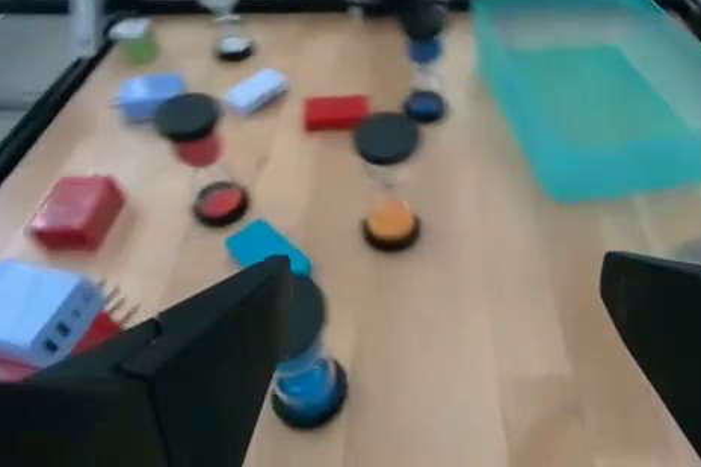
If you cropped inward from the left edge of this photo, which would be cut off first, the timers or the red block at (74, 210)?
the red block
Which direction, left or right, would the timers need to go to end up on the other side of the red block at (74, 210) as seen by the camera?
left
